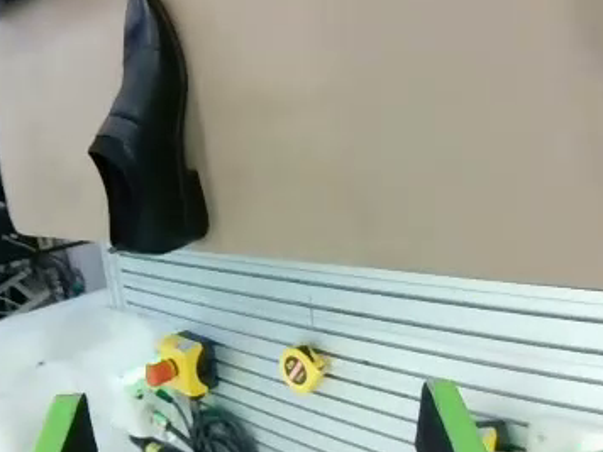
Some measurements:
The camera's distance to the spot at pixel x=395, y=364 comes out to 68.4 cm.
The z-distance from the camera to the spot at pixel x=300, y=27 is 48.9 cm.
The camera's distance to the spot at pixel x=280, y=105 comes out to 52.7 cm.
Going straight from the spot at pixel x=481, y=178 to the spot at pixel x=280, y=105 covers 19.6 cm.
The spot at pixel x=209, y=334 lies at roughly 92.5 cm from the camera.
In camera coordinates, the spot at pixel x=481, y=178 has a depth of 41.2 cm.
